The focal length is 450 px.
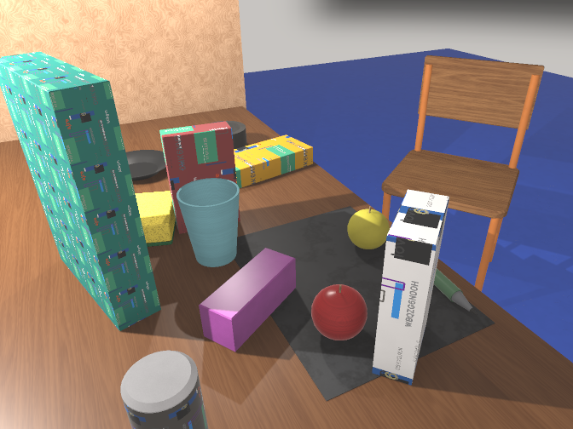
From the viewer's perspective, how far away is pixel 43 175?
0.541 meters

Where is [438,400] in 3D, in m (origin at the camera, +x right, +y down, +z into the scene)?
(0.153, 0.187, 0.444)

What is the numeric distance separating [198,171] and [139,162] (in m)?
0.337

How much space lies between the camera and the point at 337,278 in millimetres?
613

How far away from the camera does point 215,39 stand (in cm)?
119.1

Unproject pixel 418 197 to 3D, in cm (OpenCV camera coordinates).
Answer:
(13.1, -1.7, 44.0)

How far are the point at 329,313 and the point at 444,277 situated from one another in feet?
0.614

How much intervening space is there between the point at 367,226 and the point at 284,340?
210 mm

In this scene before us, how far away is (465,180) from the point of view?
1648mm

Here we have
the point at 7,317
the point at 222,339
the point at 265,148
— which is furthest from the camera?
the point at 265,148

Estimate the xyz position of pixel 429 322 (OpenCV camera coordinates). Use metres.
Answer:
(0.174, 0.131, 0.537)

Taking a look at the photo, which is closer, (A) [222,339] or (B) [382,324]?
(B) [382,324]

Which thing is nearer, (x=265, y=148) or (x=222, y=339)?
(x=222, y=339)

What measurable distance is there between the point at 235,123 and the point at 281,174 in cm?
21.3

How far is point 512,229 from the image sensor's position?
2190 millimetres

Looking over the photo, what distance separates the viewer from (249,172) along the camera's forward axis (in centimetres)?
85.3

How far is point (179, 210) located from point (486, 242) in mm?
1196

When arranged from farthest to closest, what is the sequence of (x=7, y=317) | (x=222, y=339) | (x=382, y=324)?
(x=7, y=317) → (x=222, y=339) → (x=382, y=324)

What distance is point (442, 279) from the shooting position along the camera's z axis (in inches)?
22.73

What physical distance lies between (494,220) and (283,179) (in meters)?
0.919

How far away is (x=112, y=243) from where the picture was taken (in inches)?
19.29

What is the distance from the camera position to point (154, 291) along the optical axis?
1.813ft
